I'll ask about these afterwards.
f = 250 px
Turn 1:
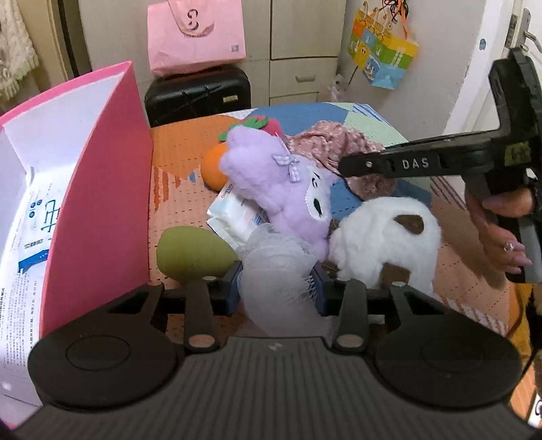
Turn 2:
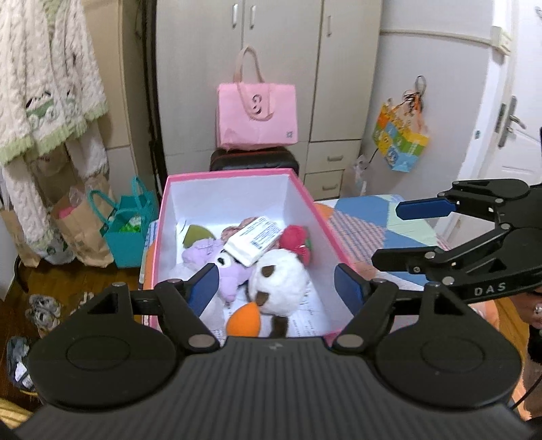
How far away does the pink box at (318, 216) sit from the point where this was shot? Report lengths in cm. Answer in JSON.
{"result_cm": 33.0}
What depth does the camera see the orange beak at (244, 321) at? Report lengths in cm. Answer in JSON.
{"result_cm": 26.5}
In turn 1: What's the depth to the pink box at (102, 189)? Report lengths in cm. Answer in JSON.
{"result_cm": 11.5}
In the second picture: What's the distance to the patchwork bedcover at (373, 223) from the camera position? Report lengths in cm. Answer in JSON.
{"result_cm": 50.1}
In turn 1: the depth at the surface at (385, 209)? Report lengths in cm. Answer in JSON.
{"result_cm": 14.2}
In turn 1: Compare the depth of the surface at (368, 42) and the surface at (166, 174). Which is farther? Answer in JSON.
{"result": "surface at (368, 42)"}
